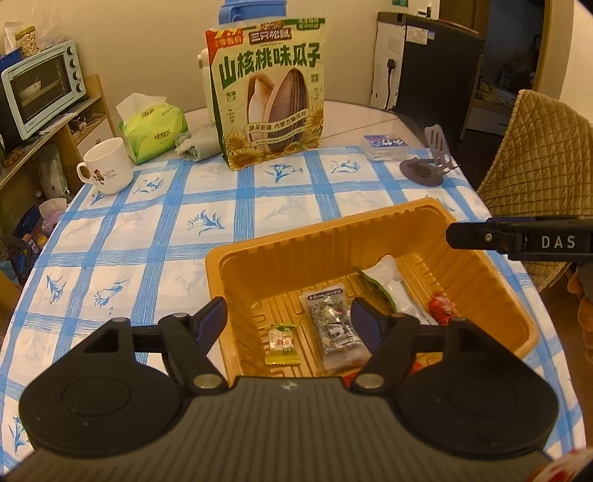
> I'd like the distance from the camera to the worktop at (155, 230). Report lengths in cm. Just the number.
36.7
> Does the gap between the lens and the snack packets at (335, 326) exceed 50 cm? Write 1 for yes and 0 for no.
0
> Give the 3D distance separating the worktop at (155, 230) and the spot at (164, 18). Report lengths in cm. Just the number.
99.2
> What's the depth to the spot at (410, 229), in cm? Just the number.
30.8
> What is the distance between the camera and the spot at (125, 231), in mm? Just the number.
368
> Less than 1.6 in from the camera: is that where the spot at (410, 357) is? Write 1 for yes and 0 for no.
0
